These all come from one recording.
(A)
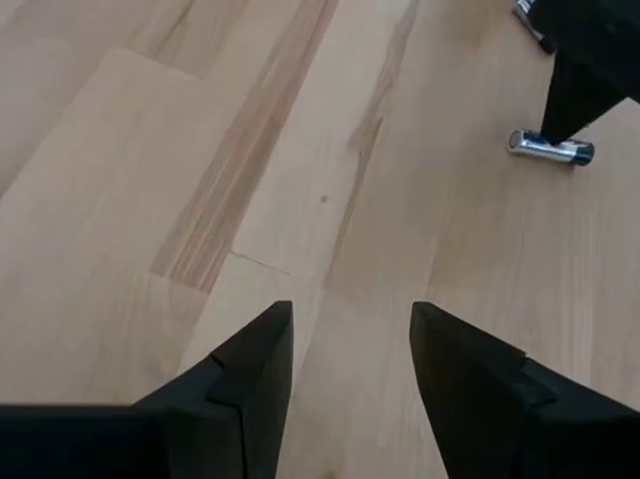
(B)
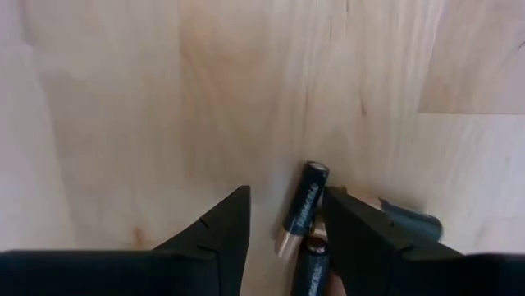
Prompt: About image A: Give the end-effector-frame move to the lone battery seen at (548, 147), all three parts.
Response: 0.126 metres to the right, 0.019 metres up and 0.159 metres forward from the fingertips.

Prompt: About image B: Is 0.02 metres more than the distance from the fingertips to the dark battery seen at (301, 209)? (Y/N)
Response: Y.

